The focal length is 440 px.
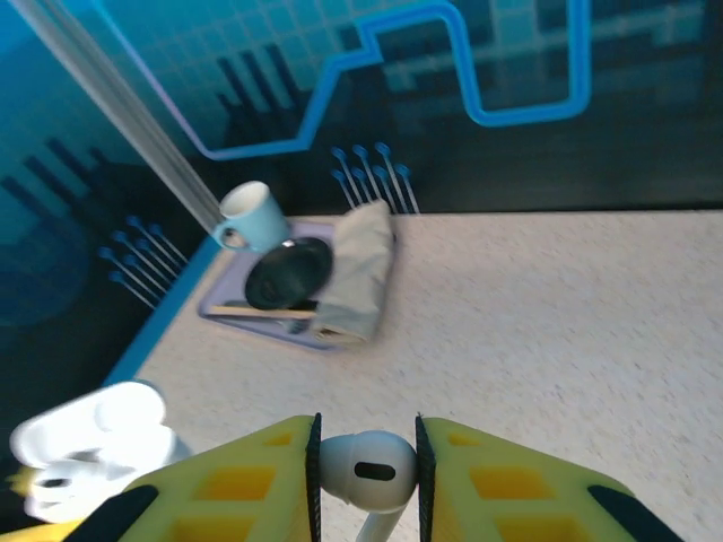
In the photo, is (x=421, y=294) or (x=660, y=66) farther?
(x=421, y=294)

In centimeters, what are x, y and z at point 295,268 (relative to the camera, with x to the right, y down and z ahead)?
(-10.7, -1.2, 70.2)

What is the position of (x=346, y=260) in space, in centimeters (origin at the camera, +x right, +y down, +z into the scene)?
(-2.5, -2.3, 65.6)

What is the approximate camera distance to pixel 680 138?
0.47 meters

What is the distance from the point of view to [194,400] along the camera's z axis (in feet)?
2.02

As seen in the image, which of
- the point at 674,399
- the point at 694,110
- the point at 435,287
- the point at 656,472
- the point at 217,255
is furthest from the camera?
the point at 217,255

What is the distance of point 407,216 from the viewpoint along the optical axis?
70.7 cm

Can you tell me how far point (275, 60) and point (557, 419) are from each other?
542mm

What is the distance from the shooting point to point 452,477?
0.214 feet

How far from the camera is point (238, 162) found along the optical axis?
762 mm

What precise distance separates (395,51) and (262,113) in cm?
23.8

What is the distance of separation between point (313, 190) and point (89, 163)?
355 millimetres

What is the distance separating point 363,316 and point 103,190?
0.49 metres

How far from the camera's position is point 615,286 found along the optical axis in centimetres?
49.6

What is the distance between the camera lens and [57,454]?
180 millimetres

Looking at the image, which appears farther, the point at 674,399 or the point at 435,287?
the point at 435,287

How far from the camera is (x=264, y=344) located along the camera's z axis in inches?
25.05

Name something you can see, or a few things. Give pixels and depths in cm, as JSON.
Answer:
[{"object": "black plate", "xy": [288, 274], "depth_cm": 69.8}, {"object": "lilac tray", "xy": [234, 282], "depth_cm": 74.4}, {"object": "white earbud", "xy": [364, 463], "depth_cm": 8.4}, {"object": "pale blue mug", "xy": [251, 218], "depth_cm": 69.3}, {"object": "folded grey cloth", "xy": [359, 272], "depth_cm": 60.5}]
